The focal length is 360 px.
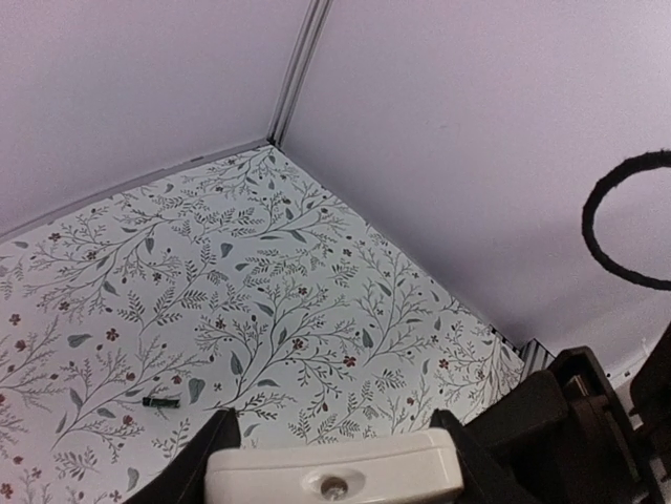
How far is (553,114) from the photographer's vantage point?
1.530 feet

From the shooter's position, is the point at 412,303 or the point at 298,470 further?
the point at 412,303

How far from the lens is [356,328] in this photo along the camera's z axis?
519 mm

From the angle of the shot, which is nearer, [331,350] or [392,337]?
[331,350]

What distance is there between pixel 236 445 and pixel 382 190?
67.3 centimetres

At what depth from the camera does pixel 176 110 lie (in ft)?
1.816

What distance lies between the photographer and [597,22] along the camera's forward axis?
360 mm

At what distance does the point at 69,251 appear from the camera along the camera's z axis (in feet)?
1.380

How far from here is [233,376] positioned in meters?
0.403

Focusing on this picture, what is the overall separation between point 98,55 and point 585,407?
0.585 metres

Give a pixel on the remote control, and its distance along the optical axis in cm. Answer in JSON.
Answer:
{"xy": [161, 402], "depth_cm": 34.4}

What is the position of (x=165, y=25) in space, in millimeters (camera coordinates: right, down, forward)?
(-247, -325, 420)

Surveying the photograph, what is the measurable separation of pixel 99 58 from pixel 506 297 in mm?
796

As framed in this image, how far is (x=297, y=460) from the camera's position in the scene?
0.062 m

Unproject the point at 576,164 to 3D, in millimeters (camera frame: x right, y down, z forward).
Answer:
(390, -132, 473)

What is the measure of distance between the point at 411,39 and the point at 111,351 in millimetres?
668

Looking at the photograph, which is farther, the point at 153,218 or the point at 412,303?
the point at 412,303

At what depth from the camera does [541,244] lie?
55.9 cm
